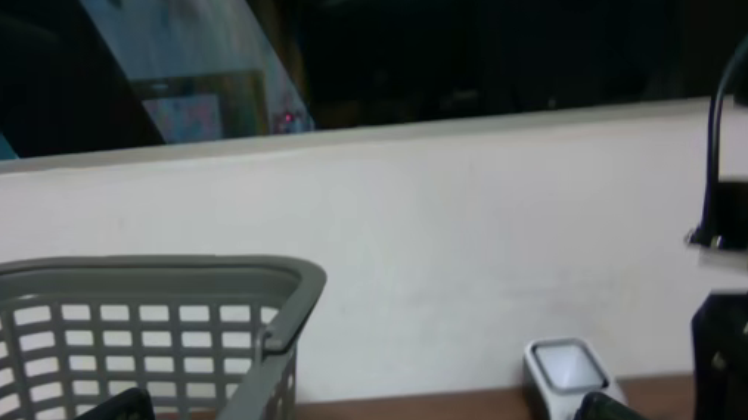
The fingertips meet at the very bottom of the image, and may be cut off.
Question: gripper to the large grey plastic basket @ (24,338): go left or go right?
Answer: Left.

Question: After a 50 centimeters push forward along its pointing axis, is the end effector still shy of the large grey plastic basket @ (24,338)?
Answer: No.

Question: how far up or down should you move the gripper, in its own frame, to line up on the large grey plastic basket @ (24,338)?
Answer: Down: 18.8 centimeters.

